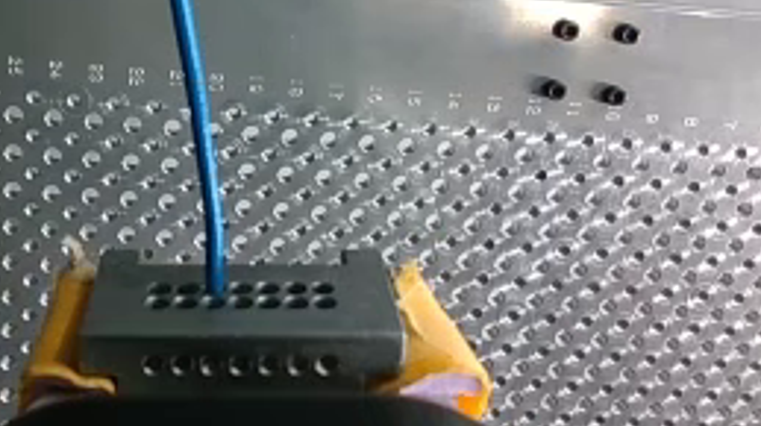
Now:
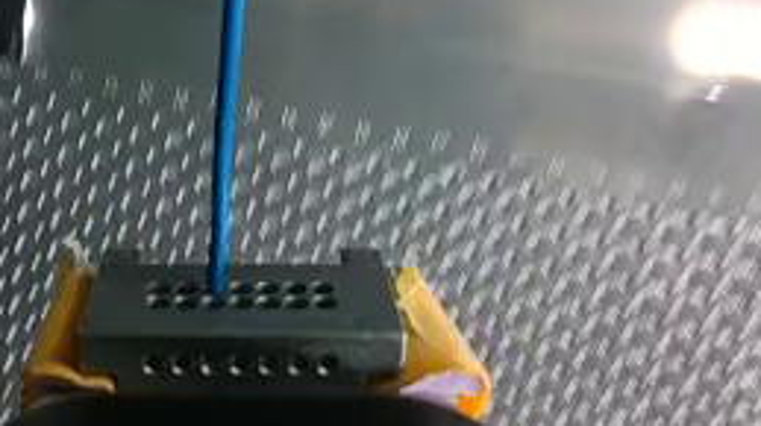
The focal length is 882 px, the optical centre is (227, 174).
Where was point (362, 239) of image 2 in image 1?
[118, 185]
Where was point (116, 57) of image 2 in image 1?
out of view
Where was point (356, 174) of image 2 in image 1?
[101, 116]
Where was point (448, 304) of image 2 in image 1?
hidden
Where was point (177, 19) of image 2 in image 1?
out of view
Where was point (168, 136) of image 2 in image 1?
out of view
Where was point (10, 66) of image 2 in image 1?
out of view
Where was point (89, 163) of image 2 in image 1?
out of view
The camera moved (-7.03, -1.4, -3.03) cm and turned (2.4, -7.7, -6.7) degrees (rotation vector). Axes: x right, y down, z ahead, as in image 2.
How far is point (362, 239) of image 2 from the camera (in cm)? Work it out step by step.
Same point in image 1: (118, 185)
Lens distortion: small
Without the rotation = (118, 185) rotated by (-2.4, 7.7, 6.7) degrees = (234, 216)
Parallax in x = 234 - 362 = -128 px
Pixels from centre = 234 - 227 = 7 px
Depth = (focal length × move right - pixels from centre × move ahead) / parallax = (882 × (-7.03) - 7 × (-3.03)) / (-128) = (-6200.46 - (-21.21)) / (-128) = -6179.25 / (-128) = 48.3 cm
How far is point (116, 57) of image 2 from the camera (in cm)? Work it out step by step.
Same point in image 1: out of view, so can't triangulate
Depth by eye ≈ 47.9 cm
